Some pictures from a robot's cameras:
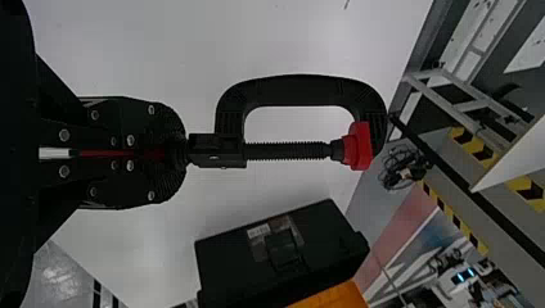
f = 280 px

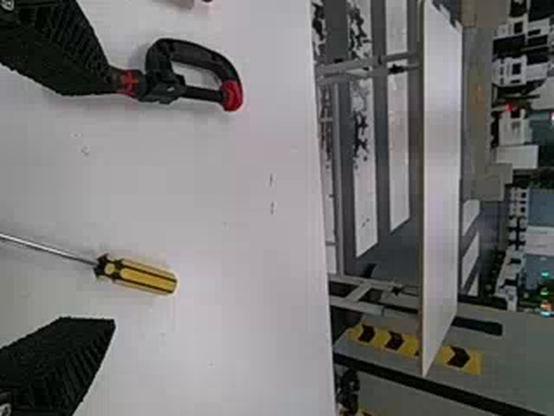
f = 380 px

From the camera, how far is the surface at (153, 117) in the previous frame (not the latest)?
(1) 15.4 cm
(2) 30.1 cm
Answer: (1)
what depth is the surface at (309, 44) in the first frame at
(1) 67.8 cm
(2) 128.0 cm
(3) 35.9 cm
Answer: (3)
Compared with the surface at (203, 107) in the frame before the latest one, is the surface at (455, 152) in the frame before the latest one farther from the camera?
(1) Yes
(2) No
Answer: (1)
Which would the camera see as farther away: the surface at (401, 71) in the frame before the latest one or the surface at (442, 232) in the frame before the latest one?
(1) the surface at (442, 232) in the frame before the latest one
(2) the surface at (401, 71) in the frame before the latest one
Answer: (1)
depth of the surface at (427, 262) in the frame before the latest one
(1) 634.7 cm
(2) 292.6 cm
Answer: (1)
